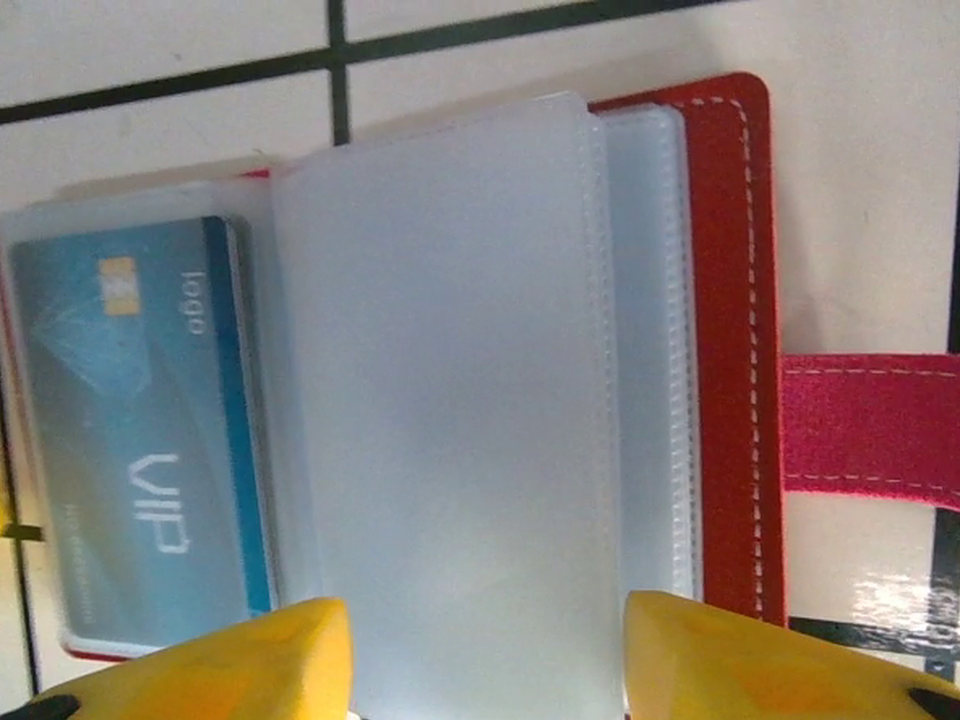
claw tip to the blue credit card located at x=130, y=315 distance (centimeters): 8.9
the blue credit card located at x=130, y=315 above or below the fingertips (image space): above
